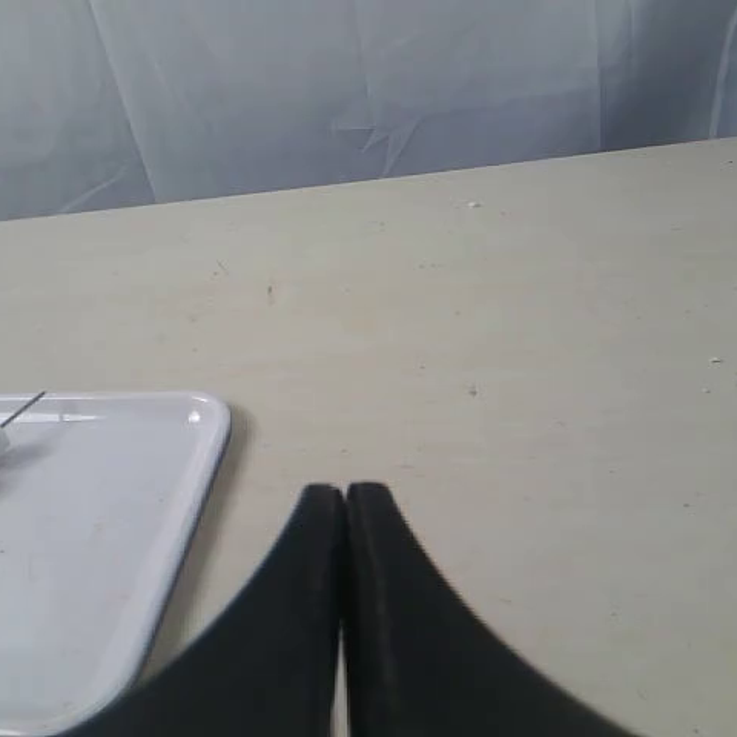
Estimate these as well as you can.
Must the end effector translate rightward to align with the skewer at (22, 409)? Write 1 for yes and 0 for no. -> 0
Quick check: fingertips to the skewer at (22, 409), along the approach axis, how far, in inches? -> 11.8 inches
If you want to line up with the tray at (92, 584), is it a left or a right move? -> left
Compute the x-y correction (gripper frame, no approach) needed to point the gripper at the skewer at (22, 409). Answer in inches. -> left by 7.3 inches / down by 4.8 inches
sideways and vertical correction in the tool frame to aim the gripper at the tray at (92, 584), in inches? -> left by 4.4 inches / down by 5.8 inches
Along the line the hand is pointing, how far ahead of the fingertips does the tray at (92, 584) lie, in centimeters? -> 17.7 centimeters
